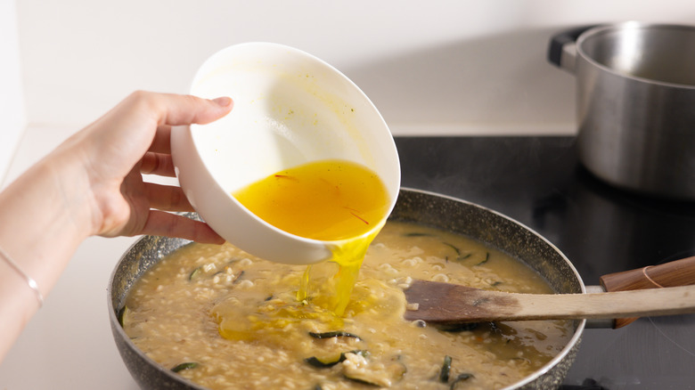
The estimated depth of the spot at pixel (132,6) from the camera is 79.1 centimetres.
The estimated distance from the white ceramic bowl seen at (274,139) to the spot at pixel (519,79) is 33.4 centimetres.
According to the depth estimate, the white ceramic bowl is 59.6 centimetres from the camera.
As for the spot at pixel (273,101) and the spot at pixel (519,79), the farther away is the spot at pixel (519,79).
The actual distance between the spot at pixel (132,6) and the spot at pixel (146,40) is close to 2.9 centimetres.
